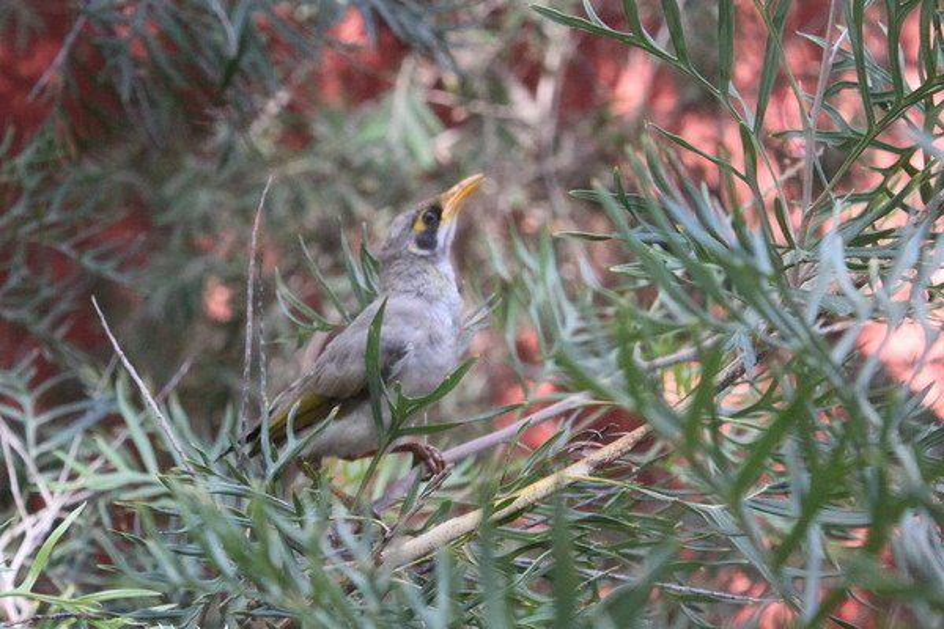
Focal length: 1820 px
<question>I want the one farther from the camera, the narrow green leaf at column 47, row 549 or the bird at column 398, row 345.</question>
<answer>That would be the bird.</answer>
